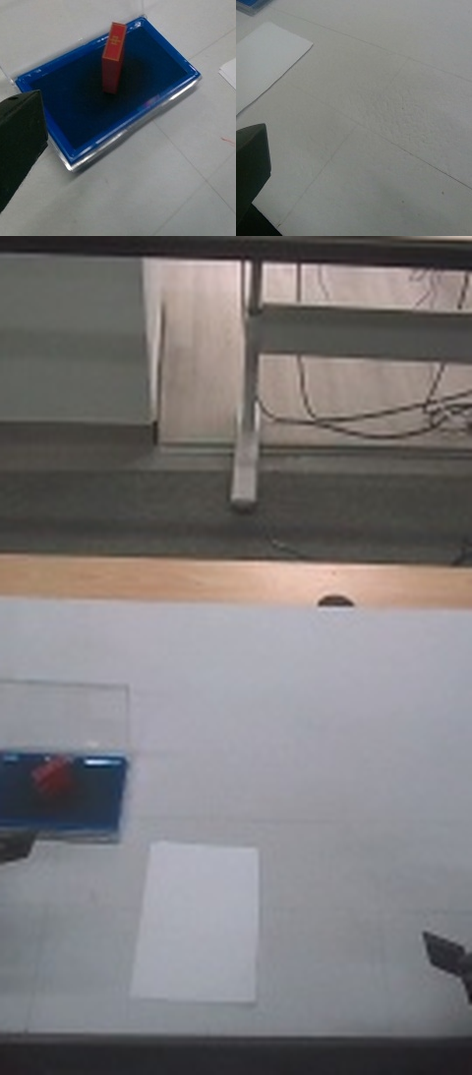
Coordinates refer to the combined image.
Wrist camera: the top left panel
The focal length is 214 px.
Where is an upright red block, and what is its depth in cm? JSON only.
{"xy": [115, 57], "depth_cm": 13.7}
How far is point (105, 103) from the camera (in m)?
0.168
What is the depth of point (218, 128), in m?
0.188
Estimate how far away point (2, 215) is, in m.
0.141
